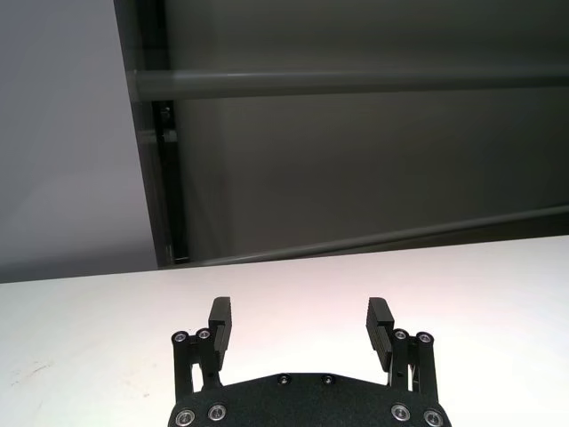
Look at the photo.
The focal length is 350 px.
Say whether the point at x=396, y=103 is located less than 43 cm from the camera that shot this. Yes or no?
Answer: No
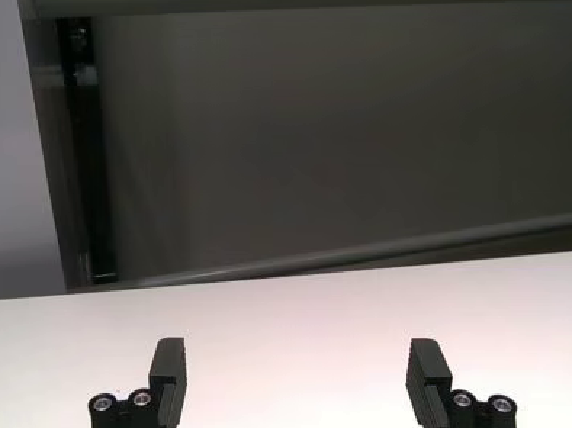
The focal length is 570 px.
Say whether the point at x=312, y=267 is located less than 40 cm from the camera that shot this. Yes or no?
Answer: No
